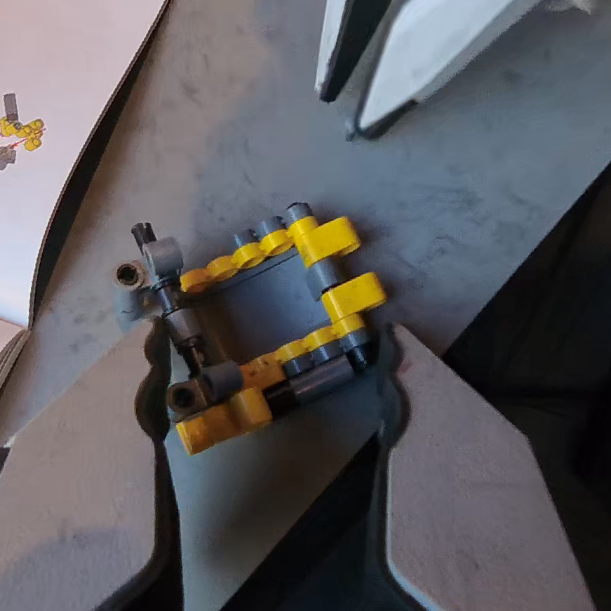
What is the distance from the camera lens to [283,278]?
0.157m

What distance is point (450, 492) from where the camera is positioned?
8.2cm

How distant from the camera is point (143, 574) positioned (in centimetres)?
6.6

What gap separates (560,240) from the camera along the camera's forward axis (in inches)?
10.48

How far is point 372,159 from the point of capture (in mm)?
171

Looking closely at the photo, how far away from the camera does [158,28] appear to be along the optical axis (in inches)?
7.14
